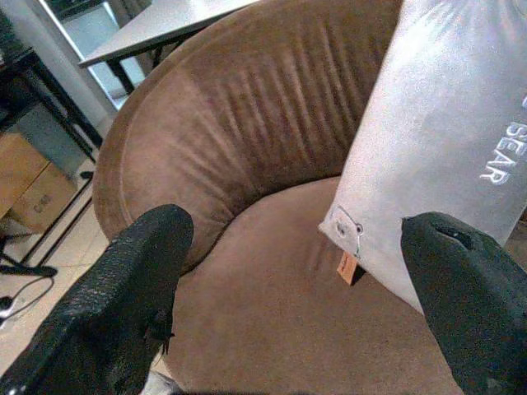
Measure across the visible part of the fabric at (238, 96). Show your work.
Real span ≈ 39.0 cm
Endpoints: (198, 33), (295, 185)
Span in pixels = √((295 − 198)² + (185 − 33)²) = 180 px
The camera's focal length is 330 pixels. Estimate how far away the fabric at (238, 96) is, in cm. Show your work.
Distance from the camera = focal length × real span / span in pixels = 330 × 39.0 / 180 = 71.5 cm
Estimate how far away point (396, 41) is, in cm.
41.3
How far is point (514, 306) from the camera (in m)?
0.062
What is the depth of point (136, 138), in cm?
63.1
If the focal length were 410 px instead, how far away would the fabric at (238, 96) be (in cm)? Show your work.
Distance from the camera = focal length × real span / span in pixels = 410 × 39.0 / 180 = 88.8 cm
